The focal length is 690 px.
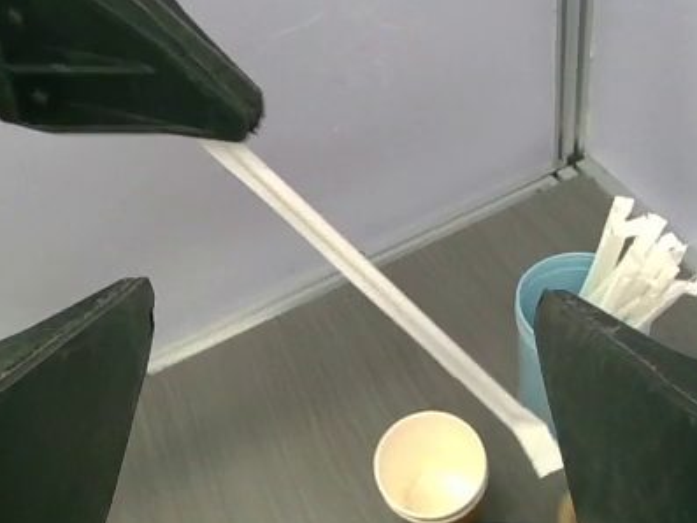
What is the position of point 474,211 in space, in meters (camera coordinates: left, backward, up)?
(-0.161, -0.875, 0.064)

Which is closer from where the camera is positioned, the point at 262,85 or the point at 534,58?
the point at 262,85

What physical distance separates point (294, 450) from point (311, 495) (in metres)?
0.051

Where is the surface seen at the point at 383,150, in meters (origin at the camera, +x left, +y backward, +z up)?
(-0.041, -0.808, 0.132)

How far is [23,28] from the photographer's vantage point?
21.8cm

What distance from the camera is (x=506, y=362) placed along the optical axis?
28.12 inches

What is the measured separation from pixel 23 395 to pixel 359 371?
25.88 inches

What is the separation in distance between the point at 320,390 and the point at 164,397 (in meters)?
0.178

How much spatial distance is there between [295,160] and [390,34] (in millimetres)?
173

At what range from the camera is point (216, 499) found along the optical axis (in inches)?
26.80

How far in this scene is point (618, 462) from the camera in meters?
0.105

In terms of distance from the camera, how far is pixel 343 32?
0.684 meters

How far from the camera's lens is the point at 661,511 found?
0.299ft

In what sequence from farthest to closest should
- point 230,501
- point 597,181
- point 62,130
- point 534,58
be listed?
point 597,181
point 534,58
point 230,501
point 62,130

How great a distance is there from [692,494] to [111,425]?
0.096 meters

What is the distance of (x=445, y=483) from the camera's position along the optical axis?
54.1 cm

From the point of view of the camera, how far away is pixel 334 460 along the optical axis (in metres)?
0.682

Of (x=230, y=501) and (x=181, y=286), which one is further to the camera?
(x=181, y=286)

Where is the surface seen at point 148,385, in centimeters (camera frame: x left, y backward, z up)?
(22.6, -78.5, -13.9)

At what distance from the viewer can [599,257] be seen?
555 millimetres

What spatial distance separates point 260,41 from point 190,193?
7.35 inches

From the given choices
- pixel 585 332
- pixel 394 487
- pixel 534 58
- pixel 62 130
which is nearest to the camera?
pixel 585 332

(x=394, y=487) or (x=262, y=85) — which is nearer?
(x=394, y=487)
